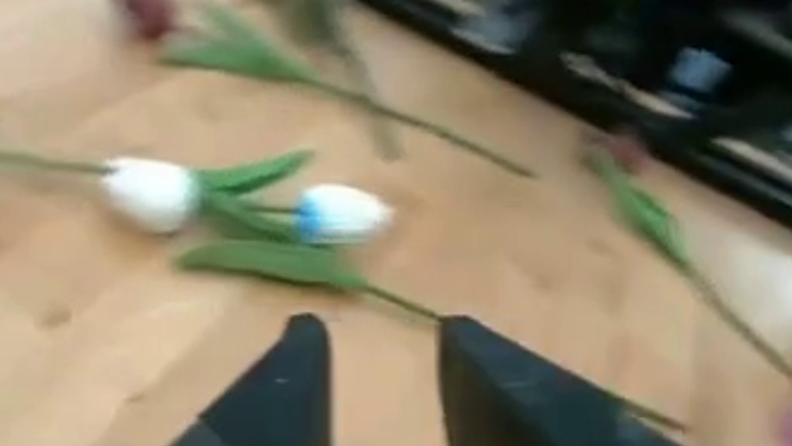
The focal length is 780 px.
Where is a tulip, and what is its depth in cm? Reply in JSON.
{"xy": [149, 184], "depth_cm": 38.1}
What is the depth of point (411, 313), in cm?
42.3
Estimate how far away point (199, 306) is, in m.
0.367
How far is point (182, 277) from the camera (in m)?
0.378
